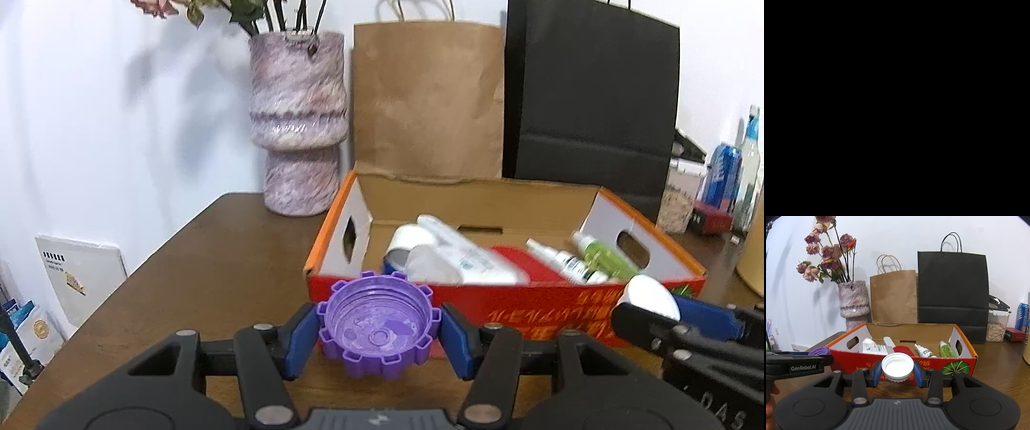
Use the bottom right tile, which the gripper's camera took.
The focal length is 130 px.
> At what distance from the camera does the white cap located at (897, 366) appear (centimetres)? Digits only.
13.8
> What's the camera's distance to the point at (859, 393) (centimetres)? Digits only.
5.9
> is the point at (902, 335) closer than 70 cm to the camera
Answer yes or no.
yes
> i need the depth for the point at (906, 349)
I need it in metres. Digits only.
0.329
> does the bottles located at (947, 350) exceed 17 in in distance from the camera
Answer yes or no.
no
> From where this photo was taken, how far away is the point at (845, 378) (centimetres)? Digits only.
8.4
